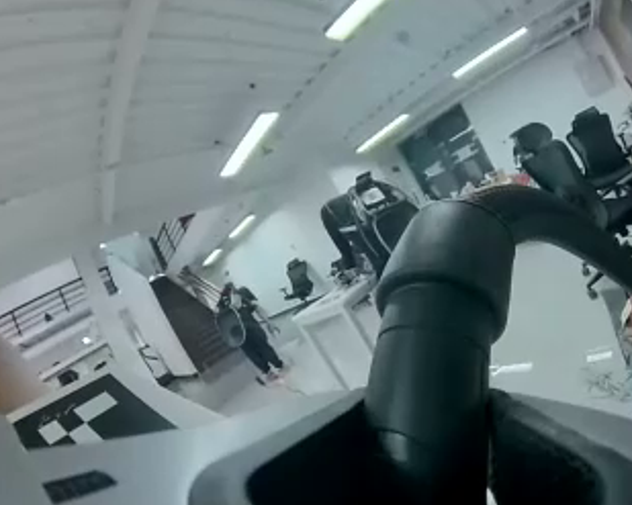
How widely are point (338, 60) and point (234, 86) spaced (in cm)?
109.0

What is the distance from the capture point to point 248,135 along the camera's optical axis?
3142 mm

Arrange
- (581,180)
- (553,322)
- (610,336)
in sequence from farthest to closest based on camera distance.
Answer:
(553,322)
(581,180)
(610,336)

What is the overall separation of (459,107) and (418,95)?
68.8 cm

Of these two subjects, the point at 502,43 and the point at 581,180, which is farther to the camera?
the point at 502,43

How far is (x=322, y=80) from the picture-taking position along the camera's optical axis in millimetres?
3253

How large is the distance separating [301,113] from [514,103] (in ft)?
10.48

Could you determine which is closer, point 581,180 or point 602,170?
point 581,180

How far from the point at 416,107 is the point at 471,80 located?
3.238 feet

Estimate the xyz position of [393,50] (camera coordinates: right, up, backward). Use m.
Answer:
(0.790, 2.459, -3.282)

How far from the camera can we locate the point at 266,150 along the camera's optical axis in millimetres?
4044

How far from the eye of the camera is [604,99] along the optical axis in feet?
9.70

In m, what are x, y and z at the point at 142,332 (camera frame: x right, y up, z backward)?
(-3.175, -1.396, -5.637)

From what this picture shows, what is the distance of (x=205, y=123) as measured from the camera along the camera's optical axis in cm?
335.0

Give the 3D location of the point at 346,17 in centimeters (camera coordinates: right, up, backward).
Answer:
(11.1, 169.2, -195.3)

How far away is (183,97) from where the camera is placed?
2772 mm

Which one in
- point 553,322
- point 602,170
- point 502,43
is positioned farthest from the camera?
point 502,43

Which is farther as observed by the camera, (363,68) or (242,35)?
(363,68)

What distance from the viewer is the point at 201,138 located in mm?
3579

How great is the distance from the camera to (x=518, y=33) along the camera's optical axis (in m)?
2.88

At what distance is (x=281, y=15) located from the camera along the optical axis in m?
2.24

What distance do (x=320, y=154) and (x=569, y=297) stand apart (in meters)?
4.28

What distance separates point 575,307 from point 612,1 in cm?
395.9
